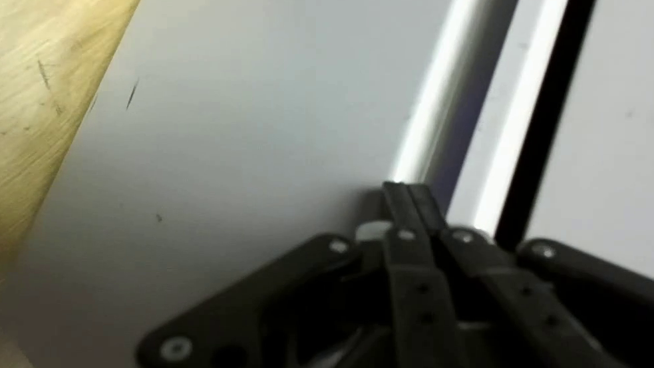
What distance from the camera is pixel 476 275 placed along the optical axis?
4.32 inches

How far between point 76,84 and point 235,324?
14.30 inches

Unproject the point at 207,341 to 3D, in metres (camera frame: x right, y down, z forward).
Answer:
(-0.023, 0.030, 0.092)

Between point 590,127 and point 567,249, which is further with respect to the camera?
point 590,127

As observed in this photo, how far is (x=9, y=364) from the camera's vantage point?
38.7cm

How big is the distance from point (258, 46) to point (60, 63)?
241 millimetres

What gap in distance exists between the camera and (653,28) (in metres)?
0.187

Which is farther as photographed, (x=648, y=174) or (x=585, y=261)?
(x=648, y=174)

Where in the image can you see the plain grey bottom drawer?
(252, 98)

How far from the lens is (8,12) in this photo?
0.346 m

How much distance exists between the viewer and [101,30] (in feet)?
1.299

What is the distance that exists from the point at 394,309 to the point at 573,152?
4.87 inches

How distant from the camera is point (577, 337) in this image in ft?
0.286

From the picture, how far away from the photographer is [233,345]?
3.62 inches

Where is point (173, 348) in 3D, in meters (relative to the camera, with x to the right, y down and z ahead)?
(-0.028, 0.031, 0.090)

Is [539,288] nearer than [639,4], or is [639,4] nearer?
[539,288]

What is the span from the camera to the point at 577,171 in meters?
0.182

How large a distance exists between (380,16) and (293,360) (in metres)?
0.137
